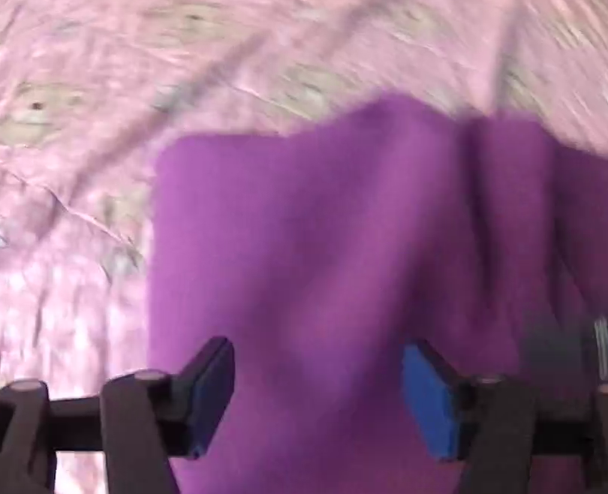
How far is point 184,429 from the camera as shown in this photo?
0.10 metres

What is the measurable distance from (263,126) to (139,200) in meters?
0.09

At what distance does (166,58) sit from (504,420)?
0.33m

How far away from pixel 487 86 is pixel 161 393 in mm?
354

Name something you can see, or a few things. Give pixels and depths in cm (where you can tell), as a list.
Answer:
- purple garment [359,239]
- pink sheet [13,73]: 32.4 cm

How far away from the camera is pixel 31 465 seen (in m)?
0.07

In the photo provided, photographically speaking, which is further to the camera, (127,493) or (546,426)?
(546,426)

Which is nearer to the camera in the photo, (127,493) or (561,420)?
(127,493)

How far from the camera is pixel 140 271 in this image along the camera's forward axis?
0.833 feet

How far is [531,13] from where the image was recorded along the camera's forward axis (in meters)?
0.47

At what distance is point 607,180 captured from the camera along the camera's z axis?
32.0cm

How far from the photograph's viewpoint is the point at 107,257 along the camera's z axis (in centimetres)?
25.5

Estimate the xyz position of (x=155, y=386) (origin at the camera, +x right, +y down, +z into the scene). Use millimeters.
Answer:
(-27, 26, 99)

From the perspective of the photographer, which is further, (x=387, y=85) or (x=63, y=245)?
(x=387, y=85)

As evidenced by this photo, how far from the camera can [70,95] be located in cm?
31.8

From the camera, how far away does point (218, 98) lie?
331mm

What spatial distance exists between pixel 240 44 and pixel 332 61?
0.07 meters

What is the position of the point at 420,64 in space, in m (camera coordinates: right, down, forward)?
(0.085, -0.133, 0.387)
